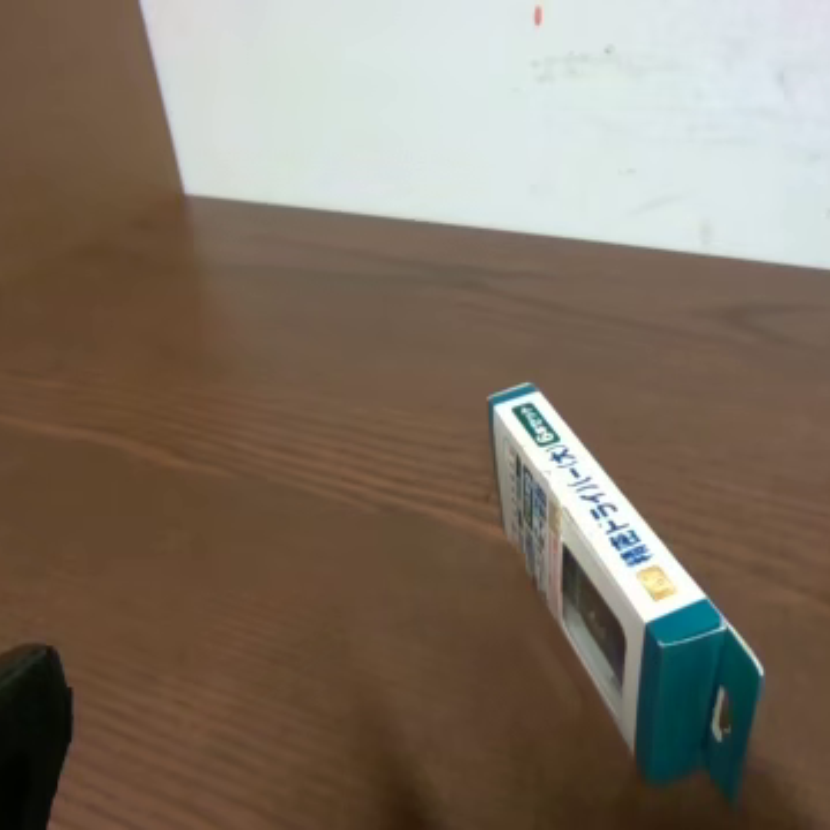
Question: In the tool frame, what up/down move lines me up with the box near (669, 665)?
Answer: 8.2 centimetres down.

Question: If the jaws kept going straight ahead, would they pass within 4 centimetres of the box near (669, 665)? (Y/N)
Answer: N

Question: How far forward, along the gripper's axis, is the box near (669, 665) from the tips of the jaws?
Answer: 8.6 centimetres forward.

